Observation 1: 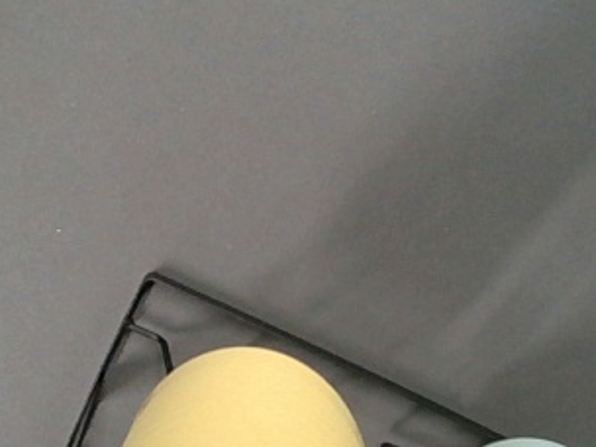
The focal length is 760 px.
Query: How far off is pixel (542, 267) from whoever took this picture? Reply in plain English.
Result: About 38.7 centimetres from the camera.
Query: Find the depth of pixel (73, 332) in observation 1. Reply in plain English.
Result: It's about 35.8 centimetres away.
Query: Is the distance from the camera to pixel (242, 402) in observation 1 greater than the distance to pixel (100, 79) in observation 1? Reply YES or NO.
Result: NO.
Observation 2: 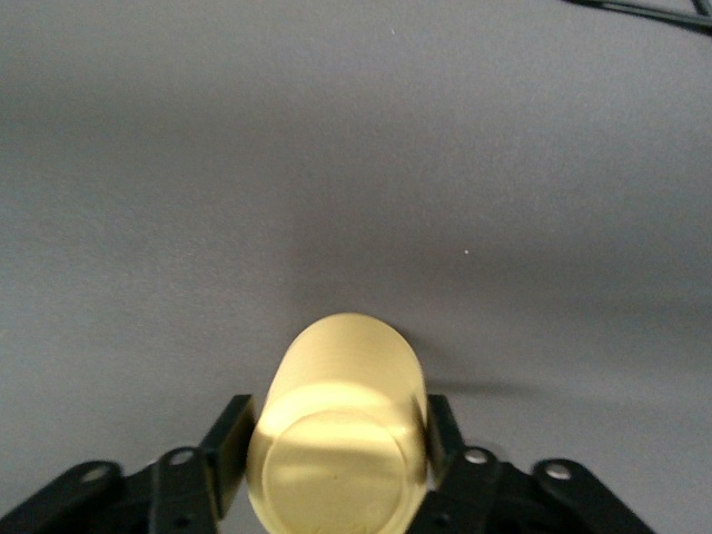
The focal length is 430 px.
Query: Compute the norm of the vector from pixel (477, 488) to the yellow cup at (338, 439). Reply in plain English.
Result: approx 4.5 centimetres
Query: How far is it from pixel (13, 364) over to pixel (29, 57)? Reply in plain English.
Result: Just about 15.7 centimetres.
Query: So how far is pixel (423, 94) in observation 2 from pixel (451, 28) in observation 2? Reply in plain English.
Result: Roughly 3.5 centimetres in a straight line.
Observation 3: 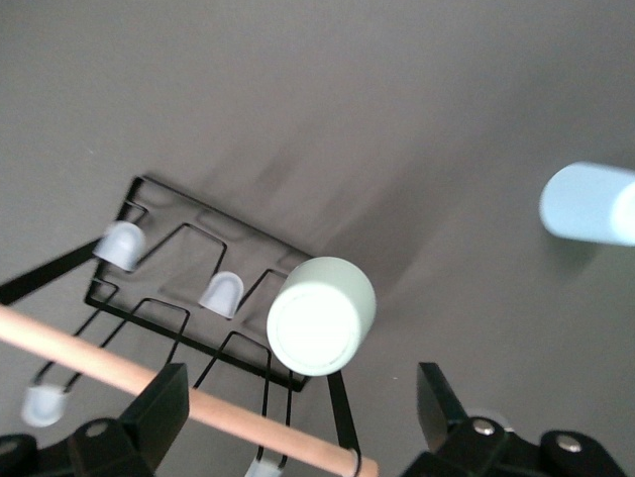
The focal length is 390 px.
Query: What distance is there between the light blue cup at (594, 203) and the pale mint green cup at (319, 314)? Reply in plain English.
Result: Around 27.5 centimetres.
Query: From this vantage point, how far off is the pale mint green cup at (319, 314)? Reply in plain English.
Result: Roughly 22.5 centimetres from the viewpoint.
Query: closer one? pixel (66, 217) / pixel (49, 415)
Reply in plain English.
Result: Pretty sure it's pixel (49, 415).
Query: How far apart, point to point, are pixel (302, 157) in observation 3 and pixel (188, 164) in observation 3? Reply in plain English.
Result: 10.4 centimetres
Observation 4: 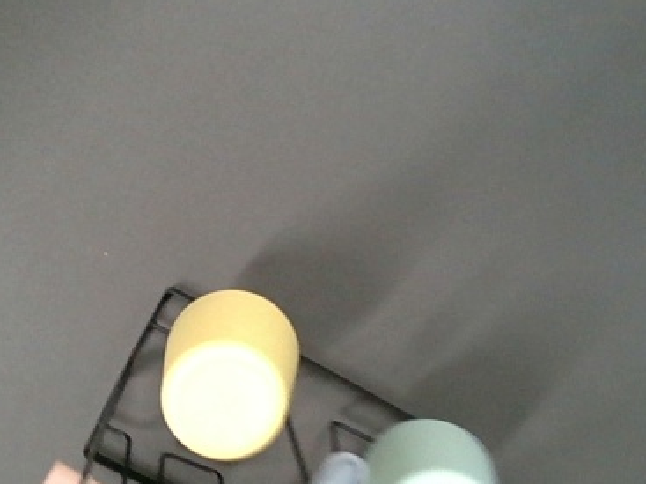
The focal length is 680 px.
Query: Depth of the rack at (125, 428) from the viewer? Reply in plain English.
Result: Maybe 44.6 centimetres.
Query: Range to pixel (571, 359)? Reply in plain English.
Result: About 49.2 centimetres.
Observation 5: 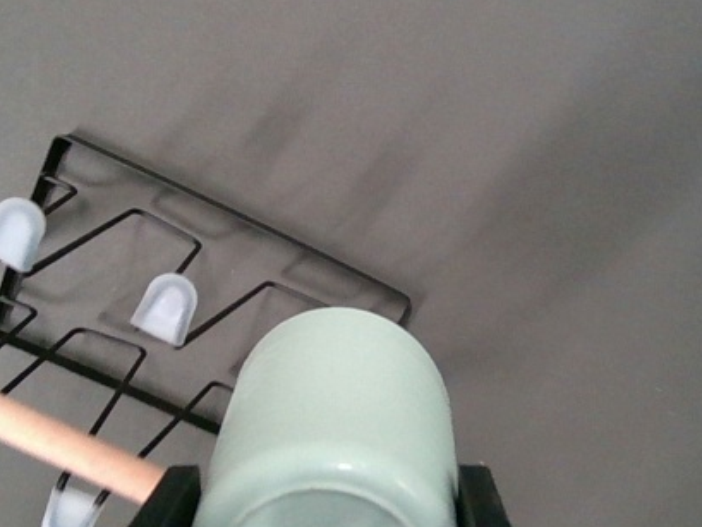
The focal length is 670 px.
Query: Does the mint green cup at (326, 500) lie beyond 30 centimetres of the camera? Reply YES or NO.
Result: NO.
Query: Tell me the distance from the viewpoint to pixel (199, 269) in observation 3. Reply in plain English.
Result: Its depth is about 37.3 centimetres.
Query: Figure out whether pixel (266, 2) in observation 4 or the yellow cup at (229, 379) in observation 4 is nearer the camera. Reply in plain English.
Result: The yellow cup at (229, 379) in observation 4 is nearer the lens.
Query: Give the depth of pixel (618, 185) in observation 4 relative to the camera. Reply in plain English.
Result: That's 48.3 centimetres.
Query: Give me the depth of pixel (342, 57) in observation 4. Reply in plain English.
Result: Approximately 44.4 centimetres.
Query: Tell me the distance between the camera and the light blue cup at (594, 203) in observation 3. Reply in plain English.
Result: I'd estimate 33.6 centimetres.
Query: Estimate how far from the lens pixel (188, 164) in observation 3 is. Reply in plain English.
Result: Looks like 35.4 centimetres.
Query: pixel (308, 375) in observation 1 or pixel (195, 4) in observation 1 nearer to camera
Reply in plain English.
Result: Pixel (308, 375) in observation 1 is in front.
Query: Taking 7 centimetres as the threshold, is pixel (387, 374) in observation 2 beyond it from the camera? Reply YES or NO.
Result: YES.
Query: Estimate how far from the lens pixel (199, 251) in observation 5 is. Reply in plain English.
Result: Approximately 39.7 centimetres.
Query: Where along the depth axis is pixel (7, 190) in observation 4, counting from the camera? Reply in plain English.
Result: 41.8 centimetres.
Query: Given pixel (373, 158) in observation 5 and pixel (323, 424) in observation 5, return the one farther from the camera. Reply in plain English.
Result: Probably pixel (373, 158) in observation 5.
